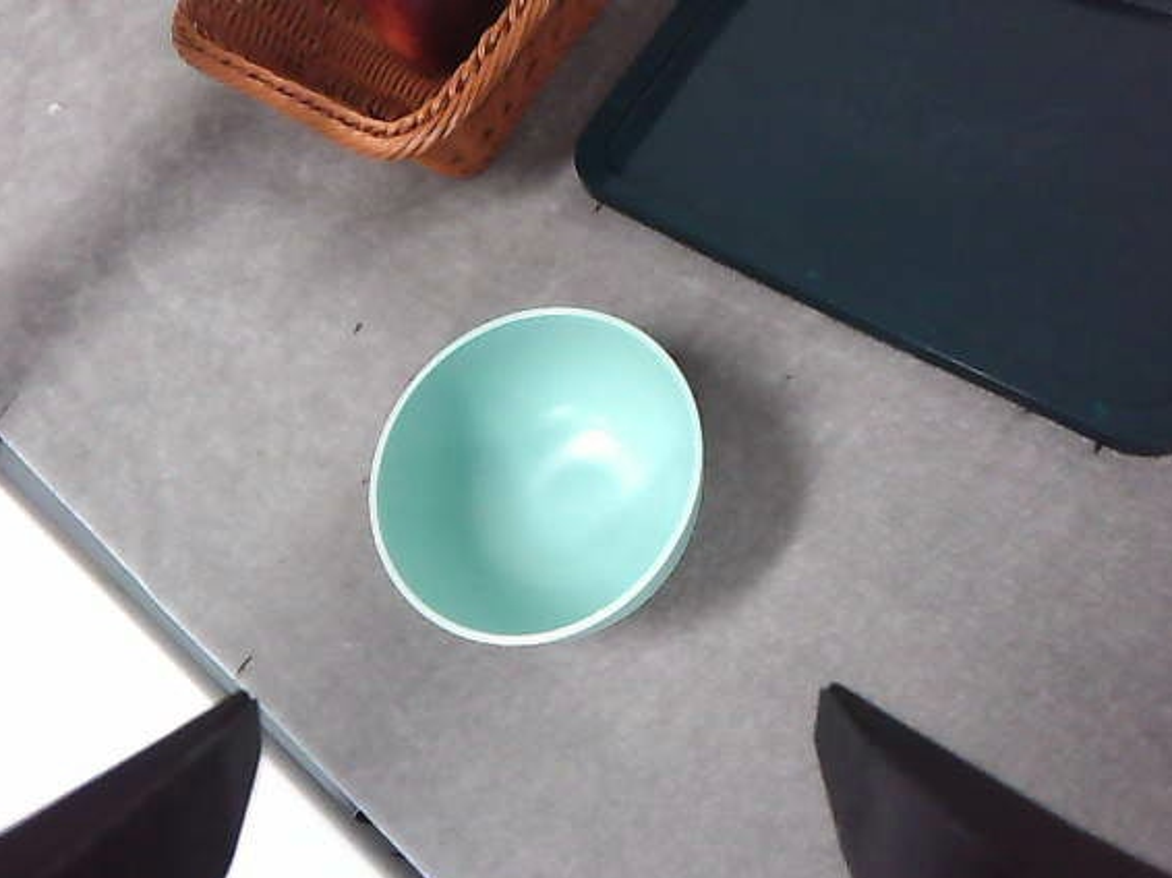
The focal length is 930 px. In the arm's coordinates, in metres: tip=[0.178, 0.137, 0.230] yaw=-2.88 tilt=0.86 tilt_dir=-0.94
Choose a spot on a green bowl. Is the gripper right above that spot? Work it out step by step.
Green bowl: at (535, 475)
Where the gripper would land: (783, 833)
Error right in the picture ≈ -0.080 m
Error up in the picture ≈ 0.133 m
Picture right, in the arm's axes = (cos(yaw), sin(yaw)) = (cos(-2.88), sin(-2.88)) = (-0.966, -0.259)
Picture up, in the arm's axes = (-sin(yaw), cos(yaw)) = (0.259, -0.966)
Move = error right × picture right + error up × picture up = -0.080 × (-0.966, -0.259) + 0.133 × (0.259, -0.966) = (0.112, -0.108) m
Goal = tip + move = (0.178, 0.137) + (0.112, -0.108) = (0.290, 0.029) m
Distance to move = √(0.112² + (-0.108)²) = 0.156 m
Lined up (within 0.02 m)? 0.156 ≥ 0.02, so no
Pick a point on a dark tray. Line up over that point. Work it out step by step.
Dark tray: at (934, 189)
Where the gripper would land: (783, 833)
Error right in the picture ≈ 0.080 m
Error up in the picture ≈ 0.225 m
Picture right, in the arm's axes = (cos(yaw), sin(yaw)) = (cos(-2.88), sin(-2.88)) = (-0.966, -0.259)
Picture up, in the arm's axes = (-sin(yaw), cos(yaw)) = (0.259, -0.966)
Move = error right × picture right + error up × picture up = 0.080 × (-0.966, -0.259) + 0.225 × (0.259, -0.966) = (-0.019, -0.238) m
Goal = tip + move = (0.178, 0.137) + (-0.019, -0.238) = (0.159, -0.101) m
Distance to move = √((-0.019)² + (-0.238)²) = 0.239 m
Lined up before moving (within 0.02 m)? 0.239 ≥ 0.02, so no
